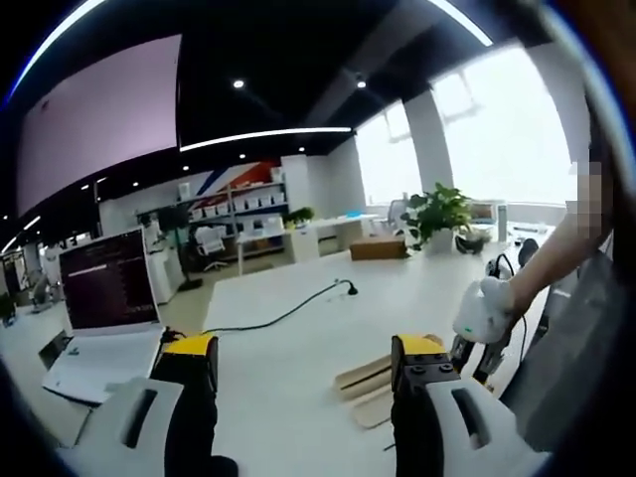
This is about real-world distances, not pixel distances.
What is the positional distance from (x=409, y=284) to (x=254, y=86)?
3.201 metres

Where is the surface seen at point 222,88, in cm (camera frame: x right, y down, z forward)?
(-129.7, -220.8, 222.6)

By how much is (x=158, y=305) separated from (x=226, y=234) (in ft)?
9.202

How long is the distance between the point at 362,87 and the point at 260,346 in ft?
11.871

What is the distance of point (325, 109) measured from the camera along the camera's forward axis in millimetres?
3455

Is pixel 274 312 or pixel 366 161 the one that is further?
pixel 366 161

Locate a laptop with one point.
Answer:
(104, 289)

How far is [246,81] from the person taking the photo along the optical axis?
2222 mm

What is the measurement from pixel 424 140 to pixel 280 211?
155.40 inches

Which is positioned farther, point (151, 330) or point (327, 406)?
point (151, 330)

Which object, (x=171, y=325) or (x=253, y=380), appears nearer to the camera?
(x=253, y=380)

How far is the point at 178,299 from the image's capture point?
299.3 centimetres

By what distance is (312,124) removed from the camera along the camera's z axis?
409.9cm

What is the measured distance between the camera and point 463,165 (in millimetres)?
2129

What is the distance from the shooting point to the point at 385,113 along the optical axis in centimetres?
336.4

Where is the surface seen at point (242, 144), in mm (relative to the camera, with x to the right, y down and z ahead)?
(-1803, -2543, 4859)

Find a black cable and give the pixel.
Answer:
(288, 313)

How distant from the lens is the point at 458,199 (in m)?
0.936

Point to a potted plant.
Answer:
(438,214)

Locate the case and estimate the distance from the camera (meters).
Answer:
[360, 383], 0.325 meters

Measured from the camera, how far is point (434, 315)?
483mm
